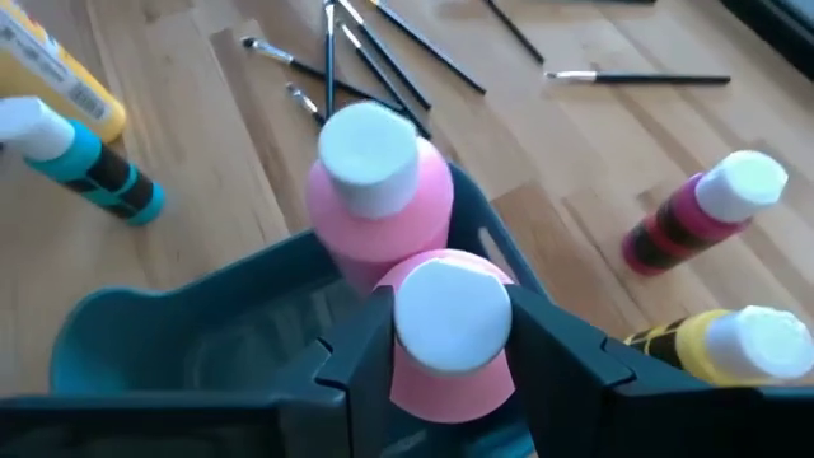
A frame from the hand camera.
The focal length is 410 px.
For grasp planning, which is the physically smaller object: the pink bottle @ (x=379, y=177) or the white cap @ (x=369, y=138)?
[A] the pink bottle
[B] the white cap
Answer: B
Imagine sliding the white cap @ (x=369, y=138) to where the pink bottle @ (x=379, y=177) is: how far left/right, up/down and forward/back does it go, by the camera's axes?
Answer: right 0.00 metres / down 0.01 metres / back 0.00 metres
